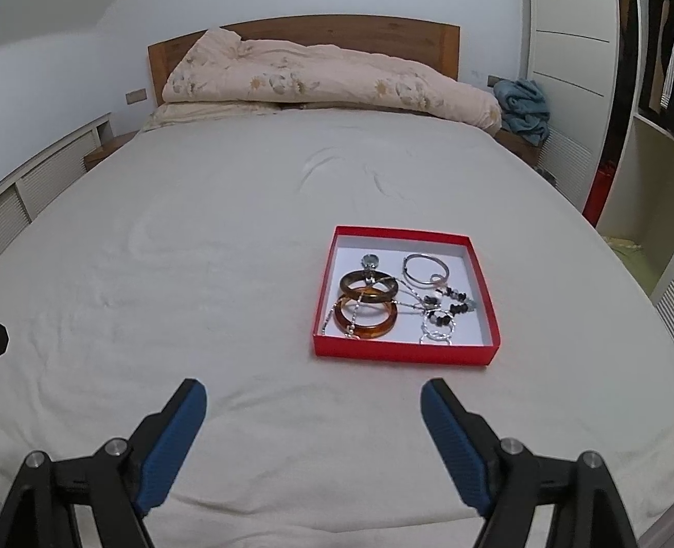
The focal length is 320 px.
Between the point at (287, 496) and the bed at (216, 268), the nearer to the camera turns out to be the point at (287, 496).
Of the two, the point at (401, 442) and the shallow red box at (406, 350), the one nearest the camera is the point at (401, 442).
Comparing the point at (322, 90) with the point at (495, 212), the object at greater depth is the point at (322, 90).
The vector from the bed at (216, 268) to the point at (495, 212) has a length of 21.9 in.
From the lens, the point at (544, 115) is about 52.3 in away.
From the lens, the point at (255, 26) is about 52.7 in away.
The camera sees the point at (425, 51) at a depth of 56.4 in.
